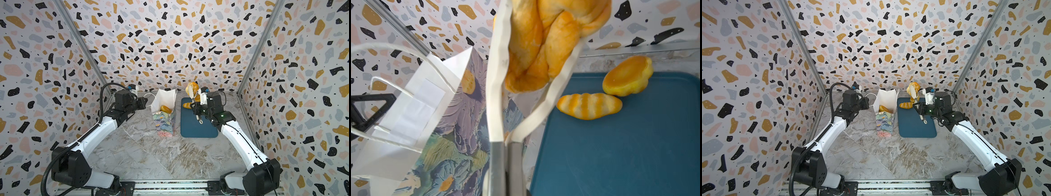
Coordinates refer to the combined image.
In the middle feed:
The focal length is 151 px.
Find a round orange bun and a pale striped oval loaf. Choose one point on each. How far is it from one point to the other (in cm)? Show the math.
Round orange bun: at (626, 75), depth ≈ 30.8 cm
Pale striped oval loaf: at (589, 106), depth ≈ 32.4 cm
Difference across the image ≈ 8.8 cm
Depth difference = 32.4 − 30.8 = 1.6 cm
Straight-line distance = √(difference across the image² + depth difference²) = √(8.8² + 1.6²) = 8.9 cm
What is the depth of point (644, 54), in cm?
36.5
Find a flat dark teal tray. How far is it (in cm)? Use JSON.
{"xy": [619, 176], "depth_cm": 27.8}
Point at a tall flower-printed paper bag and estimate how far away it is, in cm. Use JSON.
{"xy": [456, 122], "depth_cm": 18.0}
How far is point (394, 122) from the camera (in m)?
0.243
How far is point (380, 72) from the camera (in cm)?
63.1
